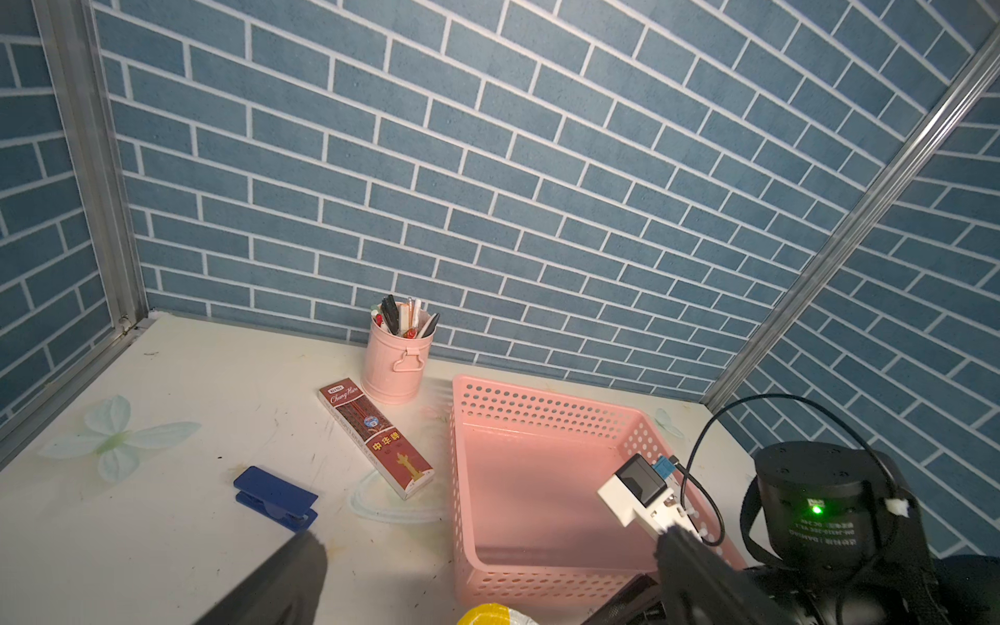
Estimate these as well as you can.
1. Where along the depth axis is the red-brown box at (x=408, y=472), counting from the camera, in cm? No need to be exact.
43 centimeters
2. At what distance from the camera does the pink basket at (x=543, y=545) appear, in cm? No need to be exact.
42 centimeters
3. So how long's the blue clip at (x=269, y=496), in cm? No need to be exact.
9 centimeters
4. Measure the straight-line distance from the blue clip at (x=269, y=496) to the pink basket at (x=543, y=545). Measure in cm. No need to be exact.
31 centimeters
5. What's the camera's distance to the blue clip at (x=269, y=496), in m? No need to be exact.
0.34 meters
